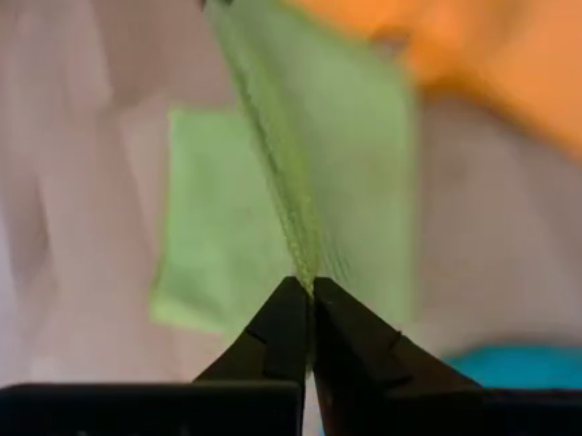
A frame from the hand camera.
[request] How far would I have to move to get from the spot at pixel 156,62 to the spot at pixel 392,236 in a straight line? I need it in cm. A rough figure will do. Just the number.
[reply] 22
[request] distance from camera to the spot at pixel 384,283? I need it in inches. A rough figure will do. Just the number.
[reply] 10
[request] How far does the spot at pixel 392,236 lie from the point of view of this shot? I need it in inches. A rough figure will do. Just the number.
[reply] 10
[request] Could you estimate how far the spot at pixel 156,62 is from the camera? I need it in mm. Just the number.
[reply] 330
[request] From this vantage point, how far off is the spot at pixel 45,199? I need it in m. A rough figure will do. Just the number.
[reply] 0.35
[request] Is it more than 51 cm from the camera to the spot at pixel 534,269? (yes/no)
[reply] No
